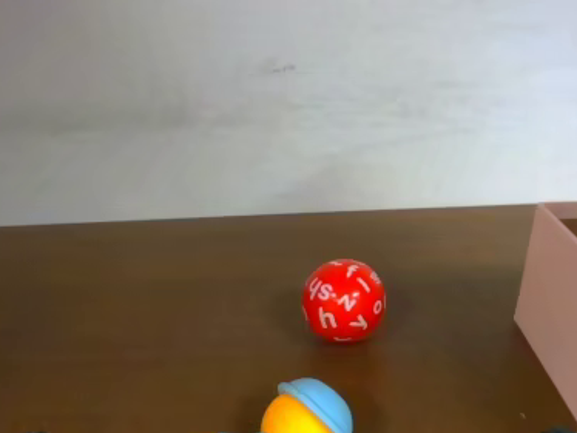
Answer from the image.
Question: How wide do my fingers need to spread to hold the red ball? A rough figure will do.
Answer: roughly 6 cm

